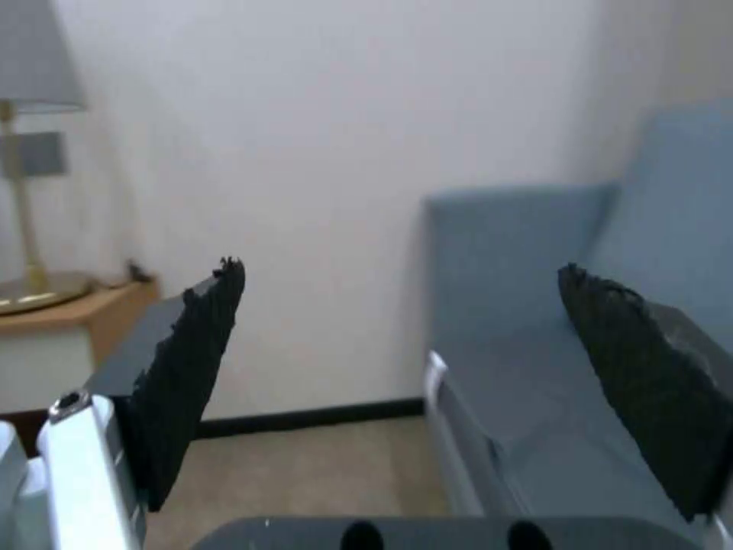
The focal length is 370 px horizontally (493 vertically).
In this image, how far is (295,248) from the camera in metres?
1.173

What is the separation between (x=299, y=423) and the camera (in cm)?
125.6

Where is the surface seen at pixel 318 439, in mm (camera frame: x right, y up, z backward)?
(-160, -399, -1200)

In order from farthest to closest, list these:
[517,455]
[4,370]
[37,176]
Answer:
[37,176] → [4,370] → [517,455]

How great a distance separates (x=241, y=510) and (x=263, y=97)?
875 mm

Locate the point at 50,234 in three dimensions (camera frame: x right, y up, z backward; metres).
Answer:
(-0.969, 0.094, -1.121)

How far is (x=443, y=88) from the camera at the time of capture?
1123 mm

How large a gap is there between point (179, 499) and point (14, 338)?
1.601 ft

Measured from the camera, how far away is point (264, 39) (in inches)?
42.33

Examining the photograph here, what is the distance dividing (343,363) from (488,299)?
49.1 cm

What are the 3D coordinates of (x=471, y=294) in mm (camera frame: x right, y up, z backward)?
(296, -40, -1053)

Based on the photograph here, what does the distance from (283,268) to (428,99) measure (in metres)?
0.597

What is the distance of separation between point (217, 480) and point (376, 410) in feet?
1.698

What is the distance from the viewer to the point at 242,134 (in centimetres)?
111.3

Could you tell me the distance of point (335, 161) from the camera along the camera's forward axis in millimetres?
1140

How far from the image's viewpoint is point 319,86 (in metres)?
1.105

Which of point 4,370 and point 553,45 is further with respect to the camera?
point 553,45

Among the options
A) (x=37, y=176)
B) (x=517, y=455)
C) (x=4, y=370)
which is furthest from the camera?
(x=37, y=176)

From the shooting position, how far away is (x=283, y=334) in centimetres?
121.0

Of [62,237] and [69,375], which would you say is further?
[62,237]

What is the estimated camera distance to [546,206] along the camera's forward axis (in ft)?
3.375

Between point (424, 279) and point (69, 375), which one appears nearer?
point (69, 375)

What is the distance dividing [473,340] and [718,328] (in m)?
0.473
